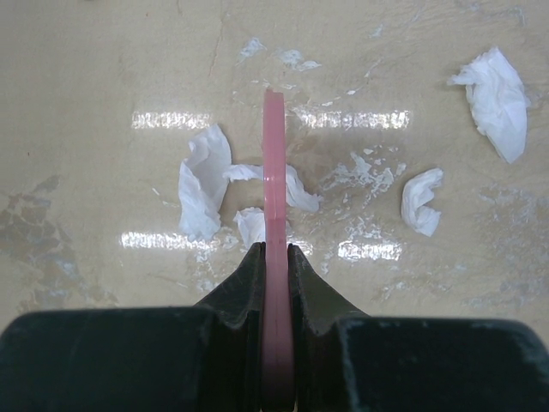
camera range to the spot at (x=109, y=141):
32.8cm
camera range to the spot at (x=431, y=154):
29.4cm
camera range to the spot at (x=527, y=146):
28.3cm
camera range to the spot at (x=318, y=127):
30.1cm
